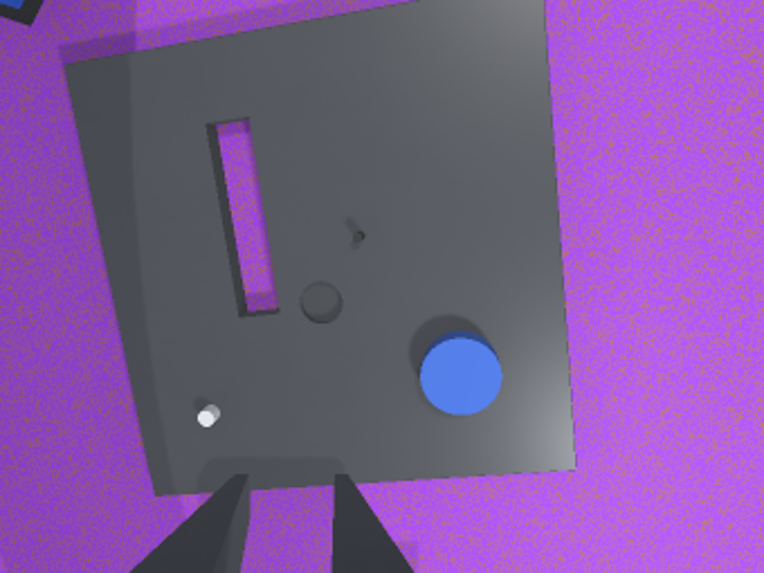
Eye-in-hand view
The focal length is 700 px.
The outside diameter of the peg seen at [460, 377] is 3.6 cm.
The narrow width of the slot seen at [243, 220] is 2.1 cm.
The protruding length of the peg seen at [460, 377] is 1.4 cm.
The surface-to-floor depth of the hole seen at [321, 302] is 0.6 cm.
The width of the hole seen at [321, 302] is 2.1 cm.
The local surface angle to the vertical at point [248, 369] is 90 degrees.
